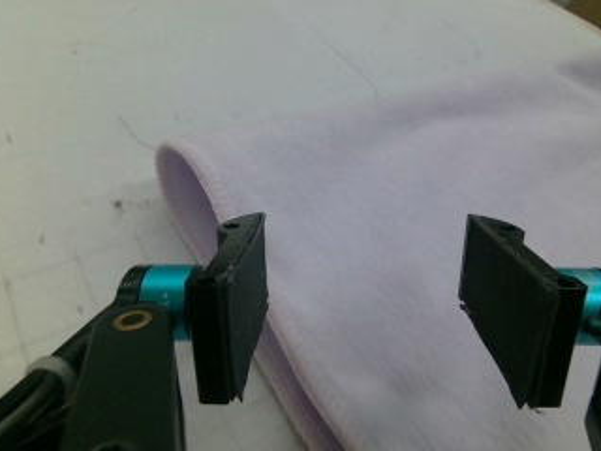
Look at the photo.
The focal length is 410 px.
- I'd like to know the distance between point (64, 64) and the towel at pixel (453, 158). Measure in centimetres. Format: JSON
- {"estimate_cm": 20.1}
- I'd like to know the distance between point (91, 23) and point (581, 27). Measure in centimetres. Format: JSON
- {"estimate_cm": 46.5}
- I'd like to know the distance between point (571, 100) and point (387, 425). Measure in centimetres. Format: JSON
- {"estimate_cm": 25.8}
- I'd like to know the distance between point (254, 160) and point (421, 299). Measure in centimetres. Format: JSON
- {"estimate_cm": 8.6}
- Could you estimate how far the towel at pixel (453, 158) is from the camera in centimetres? Format: JSON
- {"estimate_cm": 20.4}
- how far away is point (254, 160) from the camera in this shot
Measure in centimetres. Format: JSON
- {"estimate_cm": 16.9}
- Please report the distance between the lens and point (581, 27). Measure in centimetres. Format: JSON
- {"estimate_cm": 41.5}
